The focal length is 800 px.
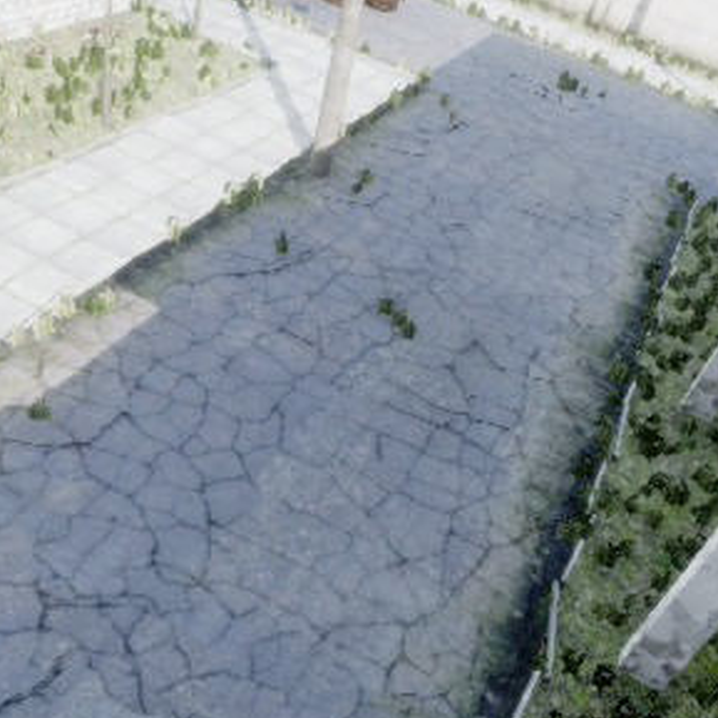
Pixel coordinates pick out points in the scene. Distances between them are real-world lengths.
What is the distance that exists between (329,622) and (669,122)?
75.0ft

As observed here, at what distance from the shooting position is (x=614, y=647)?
1054 centimetres

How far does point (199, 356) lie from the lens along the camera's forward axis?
13.1 metres

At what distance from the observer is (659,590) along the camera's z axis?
447 inches

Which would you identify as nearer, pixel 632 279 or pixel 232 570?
pixel 232 570

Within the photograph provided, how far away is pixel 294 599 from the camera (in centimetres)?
1014

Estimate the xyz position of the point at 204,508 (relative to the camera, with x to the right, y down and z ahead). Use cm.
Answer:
(-203, 199, 1091)

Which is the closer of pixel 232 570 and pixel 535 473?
pixel 232 570

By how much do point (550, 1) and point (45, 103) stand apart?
2408cm

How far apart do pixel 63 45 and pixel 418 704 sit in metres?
18.3

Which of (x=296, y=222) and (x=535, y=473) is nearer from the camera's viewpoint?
(x=535, y=473)

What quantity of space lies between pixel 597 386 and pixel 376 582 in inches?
252

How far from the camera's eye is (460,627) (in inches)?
405

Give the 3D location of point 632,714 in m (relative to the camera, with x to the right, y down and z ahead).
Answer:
(3.31, 4.25, 9.48)

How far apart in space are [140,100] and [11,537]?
12450mm

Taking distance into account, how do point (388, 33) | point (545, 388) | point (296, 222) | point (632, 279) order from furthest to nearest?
point (388, 33), point (632, 279), point (296, 222), point (545, 388)

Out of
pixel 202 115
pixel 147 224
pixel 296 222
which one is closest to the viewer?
pixel 147 224

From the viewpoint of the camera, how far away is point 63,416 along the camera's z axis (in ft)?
38.0

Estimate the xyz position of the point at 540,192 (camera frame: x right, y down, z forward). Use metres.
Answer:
(4.76, -4.34, 20.24)

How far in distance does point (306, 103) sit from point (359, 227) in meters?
5.90

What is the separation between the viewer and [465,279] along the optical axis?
1643 cm

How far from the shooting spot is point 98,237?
14857 mm

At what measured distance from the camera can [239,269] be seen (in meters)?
15.0
